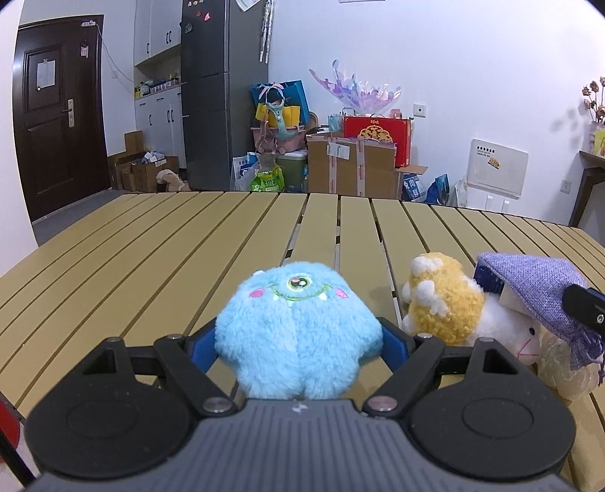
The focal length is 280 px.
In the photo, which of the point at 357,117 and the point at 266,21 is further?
the point at 266,21

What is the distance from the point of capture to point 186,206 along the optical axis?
19.91 inches

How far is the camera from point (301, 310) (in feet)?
0.408

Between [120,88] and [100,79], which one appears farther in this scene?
[120,88]

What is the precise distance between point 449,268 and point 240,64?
7.081 feet

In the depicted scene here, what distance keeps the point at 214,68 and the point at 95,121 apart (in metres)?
1.752

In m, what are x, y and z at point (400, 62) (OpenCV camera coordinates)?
(0.699, -1.333, 1.564)

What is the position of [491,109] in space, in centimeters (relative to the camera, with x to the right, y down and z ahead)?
(128.1, -96.3, 139.5)

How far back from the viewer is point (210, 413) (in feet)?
0.185

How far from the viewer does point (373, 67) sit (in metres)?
1.676

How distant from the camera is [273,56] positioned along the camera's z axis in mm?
1958

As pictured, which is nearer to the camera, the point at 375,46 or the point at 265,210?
the point at 265,210

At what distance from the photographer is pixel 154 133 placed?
2.617m

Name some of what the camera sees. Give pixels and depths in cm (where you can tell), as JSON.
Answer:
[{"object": "clear plastic bag", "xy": [563, 367]}, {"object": "red gift box", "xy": [376, 133], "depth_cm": 147.1}, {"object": "fluffy blue one-eyed plush toy", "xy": [297, 333], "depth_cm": 11.7}, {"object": "grey fridge", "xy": [223, 95], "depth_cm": 174.0}, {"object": "pouch", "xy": [537, 288], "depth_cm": 13.7}, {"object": "wooden slat table", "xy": [151, 246], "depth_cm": 36.1}]

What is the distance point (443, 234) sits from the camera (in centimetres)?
39.4

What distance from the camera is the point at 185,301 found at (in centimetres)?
25.6

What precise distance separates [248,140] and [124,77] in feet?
6.691

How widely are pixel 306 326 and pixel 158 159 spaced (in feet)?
10.025
